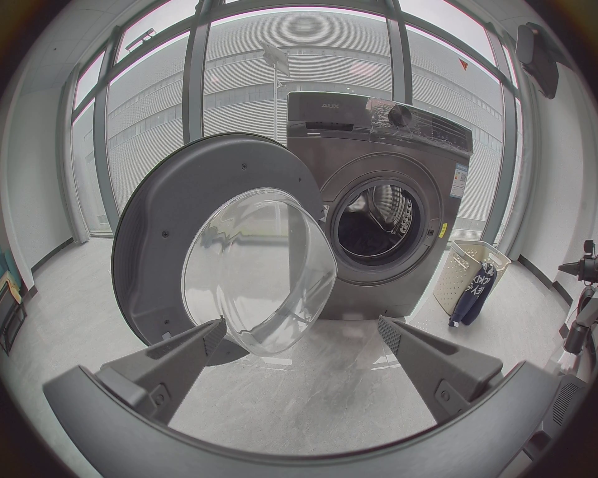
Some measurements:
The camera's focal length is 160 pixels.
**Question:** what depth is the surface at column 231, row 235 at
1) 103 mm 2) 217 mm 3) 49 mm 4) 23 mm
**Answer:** 2) 217 mm

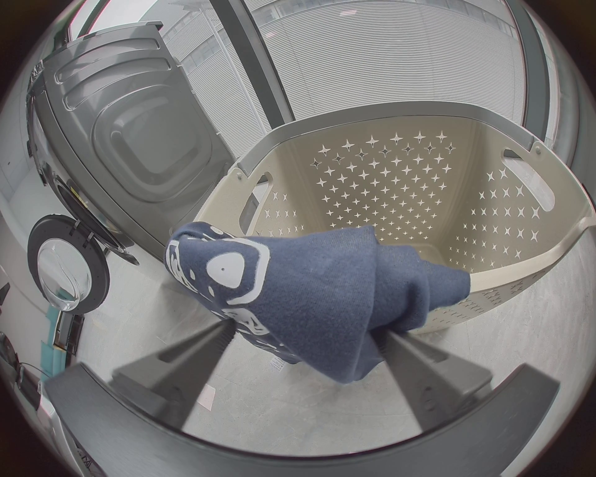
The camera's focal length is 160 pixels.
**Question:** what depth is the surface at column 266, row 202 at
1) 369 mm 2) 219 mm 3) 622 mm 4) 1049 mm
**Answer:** 2) 219 mm

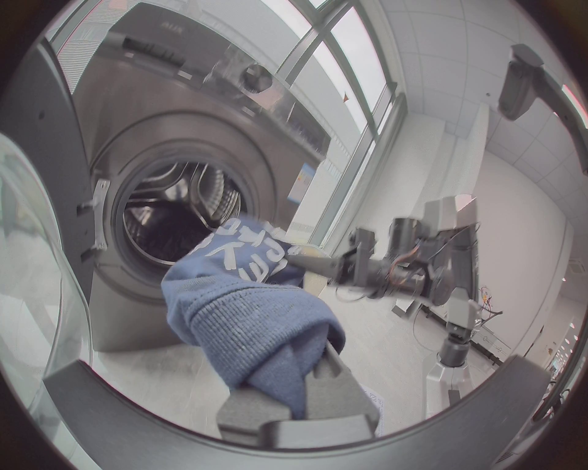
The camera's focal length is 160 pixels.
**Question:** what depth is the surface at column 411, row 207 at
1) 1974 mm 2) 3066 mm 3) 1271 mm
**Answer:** 1) 1974 mm

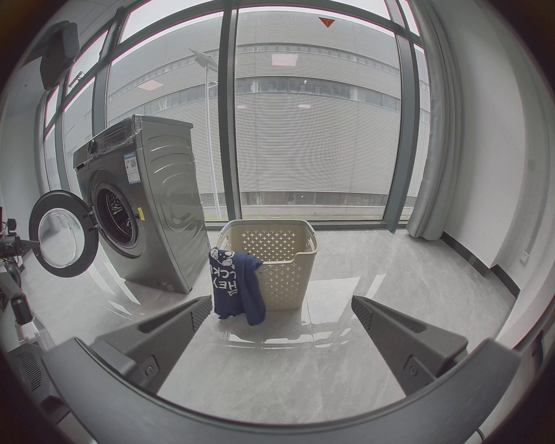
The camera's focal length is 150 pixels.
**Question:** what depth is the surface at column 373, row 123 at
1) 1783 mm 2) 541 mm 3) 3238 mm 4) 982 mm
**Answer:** 4) 982 mm

